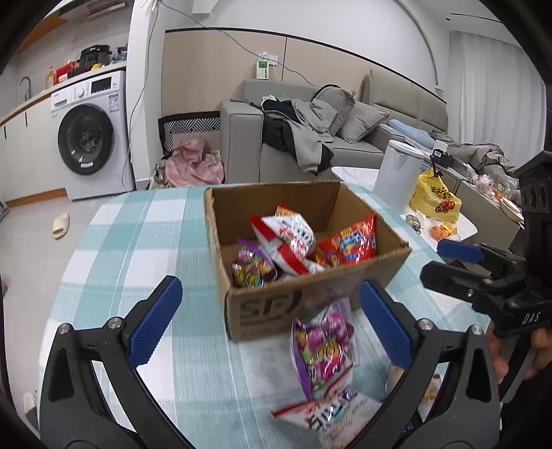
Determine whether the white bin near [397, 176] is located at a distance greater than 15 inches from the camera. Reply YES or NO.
YES

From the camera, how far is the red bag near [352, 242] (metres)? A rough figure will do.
0.26

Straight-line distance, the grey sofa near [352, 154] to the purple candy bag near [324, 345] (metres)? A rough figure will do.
1.59

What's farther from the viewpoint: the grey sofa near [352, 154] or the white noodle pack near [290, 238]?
grey sofa

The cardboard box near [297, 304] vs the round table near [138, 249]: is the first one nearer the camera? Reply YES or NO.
YES

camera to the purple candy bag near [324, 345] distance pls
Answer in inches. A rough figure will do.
8

